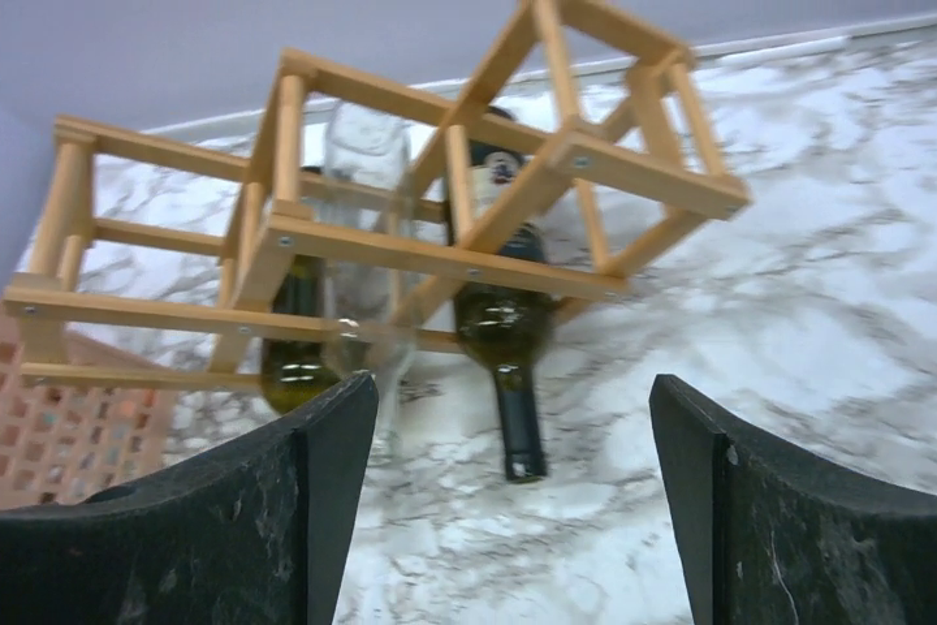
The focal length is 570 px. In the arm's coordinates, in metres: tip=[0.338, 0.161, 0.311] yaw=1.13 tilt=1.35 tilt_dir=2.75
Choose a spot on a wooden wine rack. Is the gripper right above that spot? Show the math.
Wooden wine rack: at (579, 159)
Spot straight below the gripper: (623, 522)
Offset right in the image ~ 0.012 m (measured in the arm's xy plane; from this camera angle, the point appears left of the landing spot)
Offset up in the image ~ 0.129 m
Image right, in the arm's axes = (cos(yaw), sin(yaw)) = (cos(1.13), sin(1.13)) = (0.427, 0.904)
Image up, in the arm's axes = (-sin(yaw), cos(yaw)) = (-0.904, 0.427)
Move = offset right * image right + offset up * image up = 0.012 * (0.427, 0.904) + 0.129 * (-0.904, 0.427) = (-0.111, 0.066) m
Target = tip + move = (0.338, 0.161) + (-0.111, 0.066) = (0.227, 0.227) m
Distance to move = sqrt((-0.111)**2 + 0.066**2) = 0.129 m
Lined up (within 0.02 m)? 0.129 >= 0.02, so no
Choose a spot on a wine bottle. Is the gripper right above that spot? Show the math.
Wine bottle: at (502, 315)
Spot straight below the gripper: (623, 522)
Offset right in the image ~ -0.062 m
Offset up in the image ~ 0.121 m
Image right, in the arm's axes = (cos(yaw), sin(yaw)) = (cos(1.13), sin(1.13)) = (0.427, 0.904)
Image up, in the arm's axes = (-sin(yaw), cos(yaw)) = (-0.904, 0.427)
Move = offset right * image right + offset up * image up = -0.062 * (0.427, 0.904) + 0.121 * (-0.904, 0.427) = (-0.136, -0.004) m
Target = tip + move = (0.338, 0.161) + (-0.136, -0.004) = (0.202, 0.157) m
Distance to move = sqrt((-0.136)**2 + (-0.004)**2) = 0.136 m
Lined up (within 0.02 m)? 0.136 >= 0.02, so no
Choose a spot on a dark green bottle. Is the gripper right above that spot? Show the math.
Dark green bottle: at (296, 376)
Spot straight below the gripper: (623, 522)
Offset right in the image ~ -0.212 m
Offset up in the image ~ 0.090 m
Image right, in the arm's axes = (cos(yaw), sin(yaw)) = (cos(1.13), sin(1.13)) = (0.427, 0.904)
Image up, in the arm's axes = (-sin(yaw), cos(yaw)) = (-0.904, 0.427)
Move = offset right * image right + offset up * image up = -0.212 * (0.427, 0.904) + 0.090 * (-0.904, 0.427) = (-0.172, -0.153) m
Target = tip + move = (0.338, 0.161) + (-0.172, -0.153) = (0.166, 0.008) m
Distance to move = sqrt((-0.172)**2 + (-0.153)**2) = 0.230 m
Lined up (within 0.02 m)? 0.230 >= 0.02, so no
